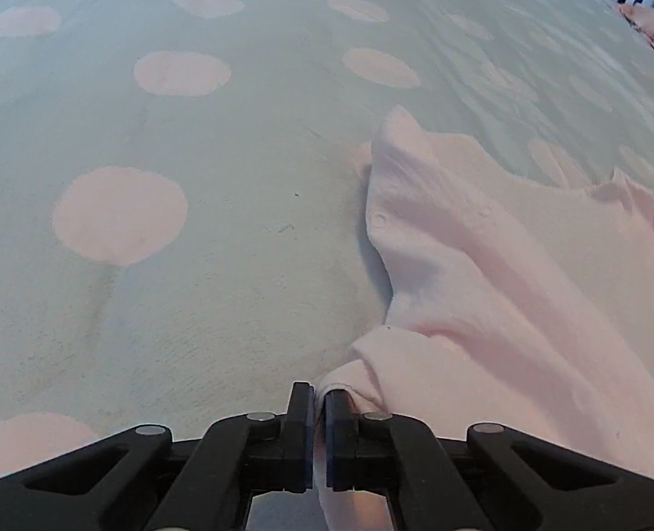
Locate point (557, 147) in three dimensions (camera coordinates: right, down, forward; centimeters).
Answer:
(21.4, -11.0, 43.2)

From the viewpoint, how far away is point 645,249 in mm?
365

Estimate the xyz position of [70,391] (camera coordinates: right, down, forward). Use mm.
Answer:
(-104, 51, 185)

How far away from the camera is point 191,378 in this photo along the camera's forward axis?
204mm

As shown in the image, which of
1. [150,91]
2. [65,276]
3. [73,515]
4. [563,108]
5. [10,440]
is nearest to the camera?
[73,515]

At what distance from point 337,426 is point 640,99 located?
774 millimetres

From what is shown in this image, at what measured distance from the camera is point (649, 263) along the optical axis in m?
0.354

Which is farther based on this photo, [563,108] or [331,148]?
[563,108]

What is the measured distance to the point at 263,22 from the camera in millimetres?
433

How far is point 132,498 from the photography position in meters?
0.072

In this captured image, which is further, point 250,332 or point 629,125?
point 629,125

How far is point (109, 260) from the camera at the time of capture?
230mm

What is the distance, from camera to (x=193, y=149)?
0.295 m

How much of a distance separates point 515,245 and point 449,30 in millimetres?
417

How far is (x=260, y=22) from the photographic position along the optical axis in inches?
16.98

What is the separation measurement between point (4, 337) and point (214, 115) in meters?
0.197

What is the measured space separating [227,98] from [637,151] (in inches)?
18.11

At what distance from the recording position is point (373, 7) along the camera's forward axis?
0.532 meters

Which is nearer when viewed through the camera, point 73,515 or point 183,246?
point 73,515

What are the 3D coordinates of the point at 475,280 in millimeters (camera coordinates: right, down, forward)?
(67, 7, 225)

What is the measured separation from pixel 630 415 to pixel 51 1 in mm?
542

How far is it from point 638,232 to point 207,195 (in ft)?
1.134

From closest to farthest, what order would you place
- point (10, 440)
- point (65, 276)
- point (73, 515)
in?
point (73, 515)
point (10, 440)
point (65, 276)
